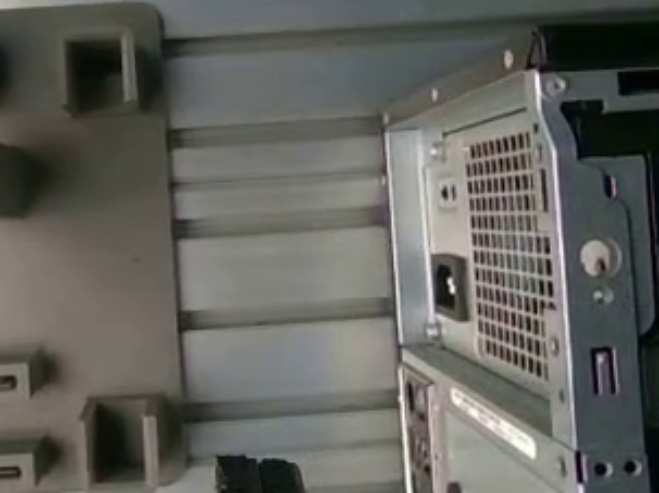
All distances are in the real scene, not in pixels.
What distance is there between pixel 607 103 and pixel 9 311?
25.1 centimetres

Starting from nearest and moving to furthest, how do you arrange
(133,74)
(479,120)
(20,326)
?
(479,120) < (133,74) < (20,326)

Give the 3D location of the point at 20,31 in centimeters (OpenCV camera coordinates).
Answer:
(-13.2, -9.2, 35.0)

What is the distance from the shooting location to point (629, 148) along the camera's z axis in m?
0.220

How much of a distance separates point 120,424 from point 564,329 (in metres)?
0.204

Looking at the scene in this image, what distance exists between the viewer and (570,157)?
0.215 m

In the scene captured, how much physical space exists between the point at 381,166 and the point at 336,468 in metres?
0.132

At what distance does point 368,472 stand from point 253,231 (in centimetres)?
11.5

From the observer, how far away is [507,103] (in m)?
0.263

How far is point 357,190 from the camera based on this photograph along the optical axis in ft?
1.252

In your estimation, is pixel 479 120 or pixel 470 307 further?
pixel 470 307

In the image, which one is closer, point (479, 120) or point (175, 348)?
point (479, 120)

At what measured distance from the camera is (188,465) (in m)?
0.376

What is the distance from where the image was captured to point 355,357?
0.384 meters

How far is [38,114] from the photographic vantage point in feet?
1.153

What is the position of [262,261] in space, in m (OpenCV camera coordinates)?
(-0.030, 0.006, 0.376)

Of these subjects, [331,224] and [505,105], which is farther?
[331,224]

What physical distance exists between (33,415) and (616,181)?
0.834ft

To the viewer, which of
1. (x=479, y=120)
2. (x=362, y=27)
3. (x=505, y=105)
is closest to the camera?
(x=505, y=105)

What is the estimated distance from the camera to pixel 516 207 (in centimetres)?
27.9

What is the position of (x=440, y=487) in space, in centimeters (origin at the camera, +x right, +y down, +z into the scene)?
(3.9, 8.7, 32.9)

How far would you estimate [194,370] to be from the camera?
0.374 meters
